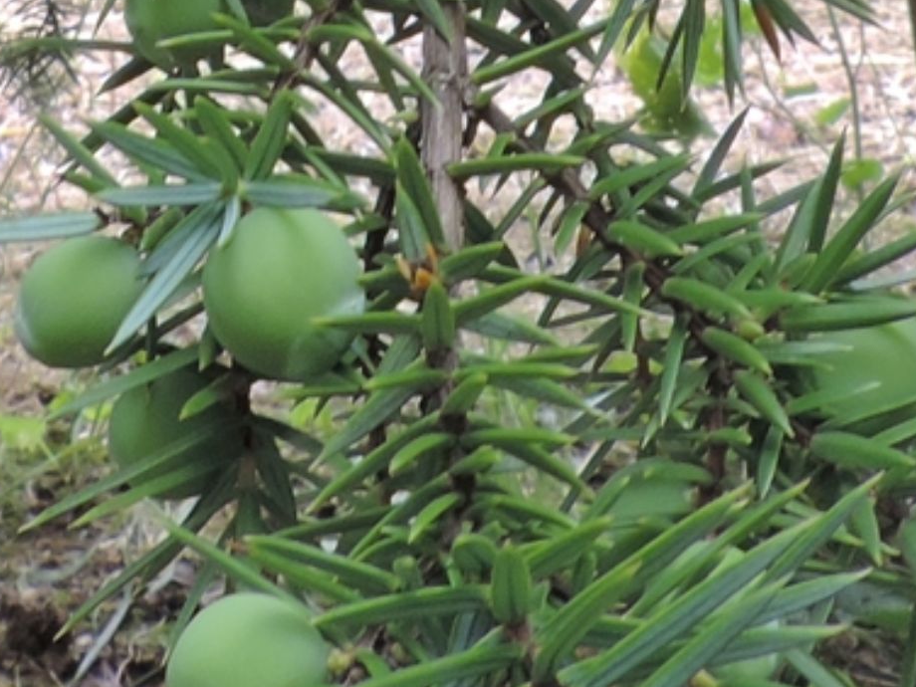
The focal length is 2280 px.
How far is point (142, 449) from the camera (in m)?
0.292
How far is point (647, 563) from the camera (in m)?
0.251
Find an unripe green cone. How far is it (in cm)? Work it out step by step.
Location: (283, 292)
Edges: (275, 379), (289, 209)
Size in the image = √((289 - 275)² + (379 - 209)²) = 171 px
Actual size ≈ 2.0 cm
Distance = focal length · actual size / size in the image = 2280 · 2.0 / 171 = 26.7 cm
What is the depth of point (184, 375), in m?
0.293
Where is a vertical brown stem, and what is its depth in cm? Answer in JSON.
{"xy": [435, 45], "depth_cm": 30.4}
